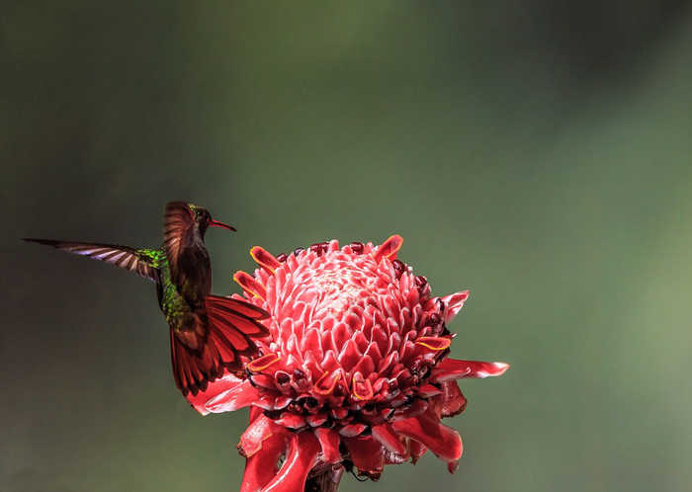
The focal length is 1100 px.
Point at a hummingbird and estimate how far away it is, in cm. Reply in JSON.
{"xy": [186, 296], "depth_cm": 48.2}
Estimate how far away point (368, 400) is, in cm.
49.7
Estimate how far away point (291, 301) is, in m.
0.532
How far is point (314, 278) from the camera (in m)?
0.540
